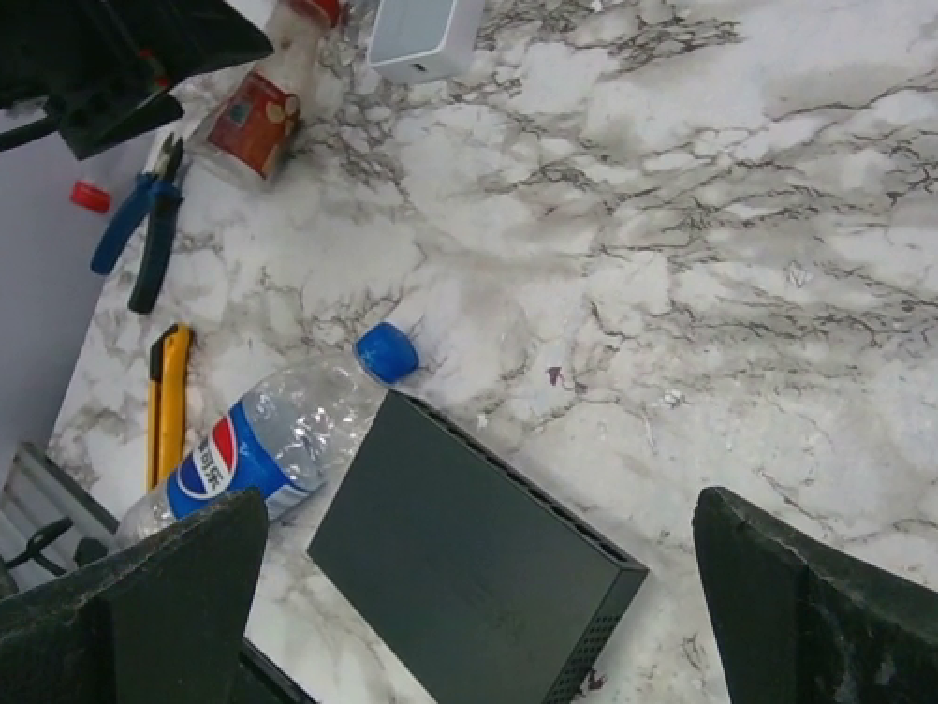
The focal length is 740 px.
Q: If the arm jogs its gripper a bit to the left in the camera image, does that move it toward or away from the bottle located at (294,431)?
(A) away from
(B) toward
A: B
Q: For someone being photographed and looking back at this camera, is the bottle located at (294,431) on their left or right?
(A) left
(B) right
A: B
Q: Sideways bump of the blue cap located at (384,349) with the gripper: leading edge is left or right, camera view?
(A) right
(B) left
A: B
